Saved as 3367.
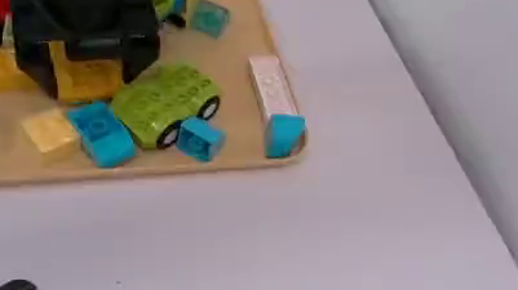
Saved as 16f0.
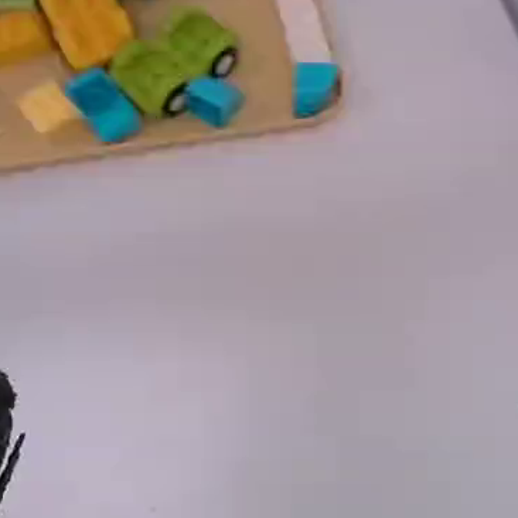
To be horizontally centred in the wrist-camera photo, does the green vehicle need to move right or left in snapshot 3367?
right
